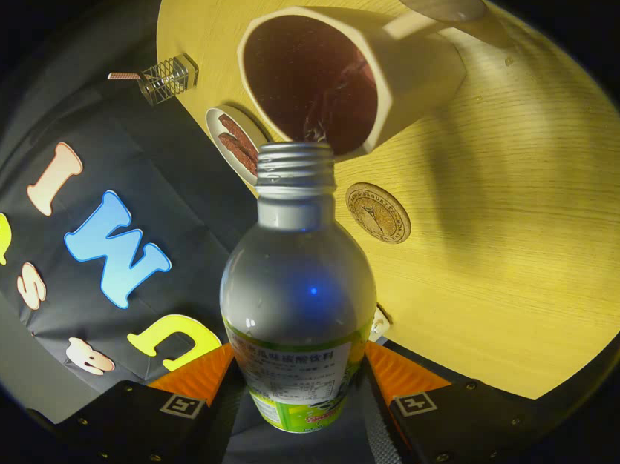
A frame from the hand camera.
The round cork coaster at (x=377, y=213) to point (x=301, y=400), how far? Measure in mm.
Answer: 263 mm or so.
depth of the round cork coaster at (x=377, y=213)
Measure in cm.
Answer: 30.5 cm, roughly.
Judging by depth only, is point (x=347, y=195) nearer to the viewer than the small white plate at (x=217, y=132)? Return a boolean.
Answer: True
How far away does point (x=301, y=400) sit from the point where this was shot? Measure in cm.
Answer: Close to 8.9 cm.
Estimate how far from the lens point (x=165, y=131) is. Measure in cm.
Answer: Estimated at 61.3 cm.
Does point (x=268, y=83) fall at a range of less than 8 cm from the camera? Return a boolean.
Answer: False
